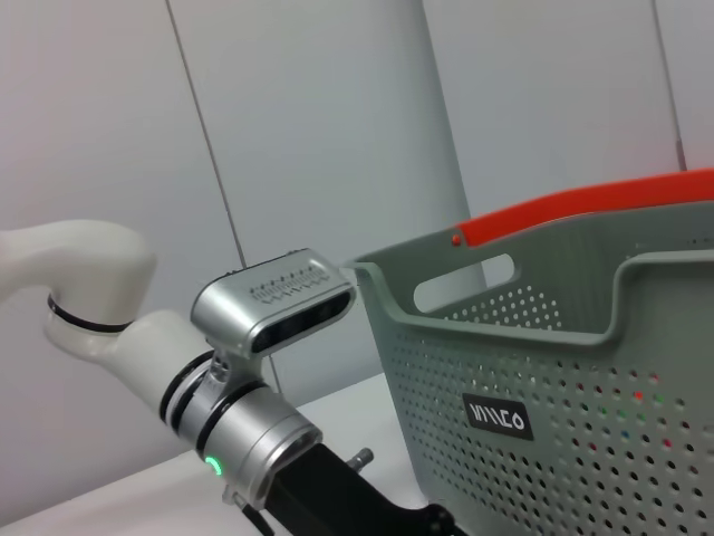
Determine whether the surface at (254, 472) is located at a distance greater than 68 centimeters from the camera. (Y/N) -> N
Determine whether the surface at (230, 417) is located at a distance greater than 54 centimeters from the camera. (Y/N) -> N
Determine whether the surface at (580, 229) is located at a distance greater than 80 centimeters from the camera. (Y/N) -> N
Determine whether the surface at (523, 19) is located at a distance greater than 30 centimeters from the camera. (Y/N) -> Y
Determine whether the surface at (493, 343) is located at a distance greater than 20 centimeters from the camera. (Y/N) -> Y
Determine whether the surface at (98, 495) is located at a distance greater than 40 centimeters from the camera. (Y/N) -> Y
